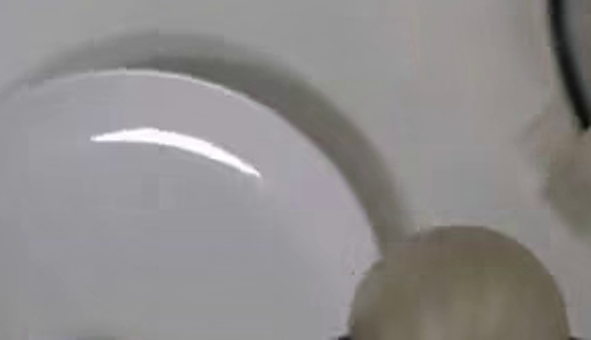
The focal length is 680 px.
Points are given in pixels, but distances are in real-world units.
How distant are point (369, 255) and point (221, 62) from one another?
159mm

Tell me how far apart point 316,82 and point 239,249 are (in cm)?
12.4

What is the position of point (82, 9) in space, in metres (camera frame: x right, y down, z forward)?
(-0.130, -0.101, 0.463)

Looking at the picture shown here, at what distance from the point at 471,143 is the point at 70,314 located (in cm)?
29.7

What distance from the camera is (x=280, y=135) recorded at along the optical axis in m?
0.438

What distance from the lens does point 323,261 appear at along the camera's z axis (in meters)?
0.461

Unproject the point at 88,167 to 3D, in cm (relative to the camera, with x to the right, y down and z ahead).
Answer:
(-13.0, -0.1, 47.0)

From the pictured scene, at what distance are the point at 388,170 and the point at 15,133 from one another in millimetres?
236

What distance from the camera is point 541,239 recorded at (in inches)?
18.15

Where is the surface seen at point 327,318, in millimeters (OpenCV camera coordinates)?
(23, 103, 470)

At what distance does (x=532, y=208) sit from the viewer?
1.505 feet

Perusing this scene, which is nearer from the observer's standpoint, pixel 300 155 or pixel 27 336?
pixel 300 155

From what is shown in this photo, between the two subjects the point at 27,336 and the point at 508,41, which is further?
the point at 27,336

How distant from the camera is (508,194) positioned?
0.459m

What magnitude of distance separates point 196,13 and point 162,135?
81mm

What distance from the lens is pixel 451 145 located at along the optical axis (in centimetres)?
45.7

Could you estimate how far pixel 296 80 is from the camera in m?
0.458

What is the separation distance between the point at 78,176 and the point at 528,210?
30.3 cm

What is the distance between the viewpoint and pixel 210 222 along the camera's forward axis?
0.470m

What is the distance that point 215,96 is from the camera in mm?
438
